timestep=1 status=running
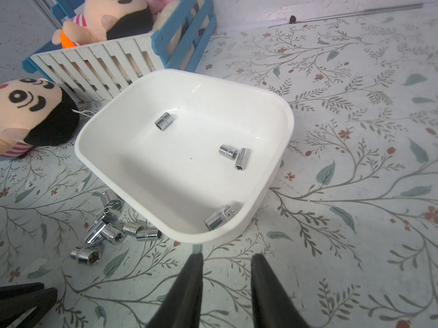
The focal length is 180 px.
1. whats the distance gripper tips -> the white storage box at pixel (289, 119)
approximately 12.9 cm
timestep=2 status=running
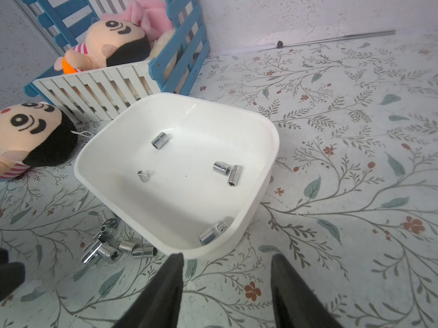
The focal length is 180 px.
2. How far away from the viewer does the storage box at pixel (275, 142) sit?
approximately 18.4 cm
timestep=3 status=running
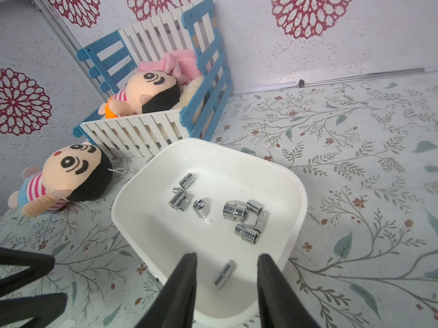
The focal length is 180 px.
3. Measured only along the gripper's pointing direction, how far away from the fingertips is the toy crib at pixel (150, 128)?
approximately 29.5 cm
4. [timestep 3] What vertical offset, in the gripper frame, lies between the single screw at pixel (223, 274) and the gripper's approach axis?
12.7 cm down
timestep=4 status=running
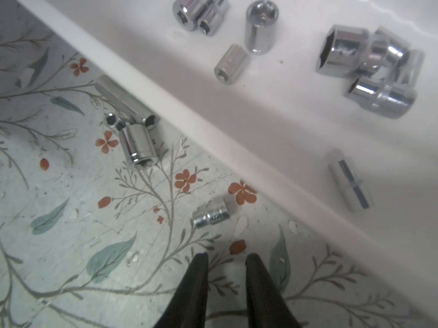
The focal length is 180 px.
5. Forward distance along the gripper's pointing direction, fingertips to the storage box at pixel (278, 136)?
approximately 4.6 cm
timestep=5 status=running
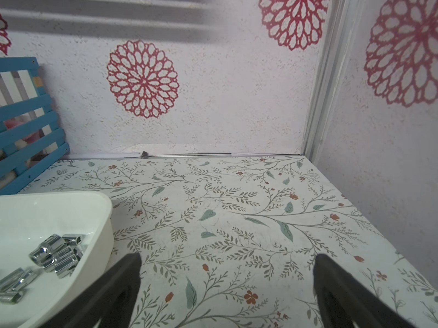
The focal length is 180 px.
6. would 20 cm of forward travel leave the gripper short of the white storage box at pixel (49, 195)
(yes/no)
no
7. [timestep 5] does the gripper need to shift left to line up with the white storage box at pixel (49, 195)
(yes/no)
yes
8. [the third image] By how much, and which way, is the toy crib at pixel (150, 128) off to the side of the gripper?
15.4 cm to the left
